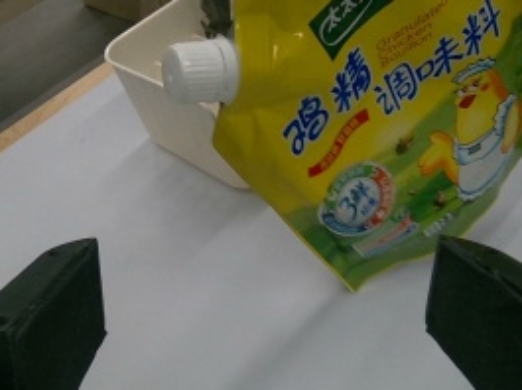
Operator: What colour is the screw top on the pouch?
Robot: White
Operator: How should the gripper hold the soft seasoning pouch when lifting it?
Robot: Gently, without squeezing hard
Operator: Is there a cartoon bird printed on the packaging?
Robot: Yes, there is
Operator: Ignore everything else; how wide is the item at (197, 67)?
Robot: 2.6 centimetres
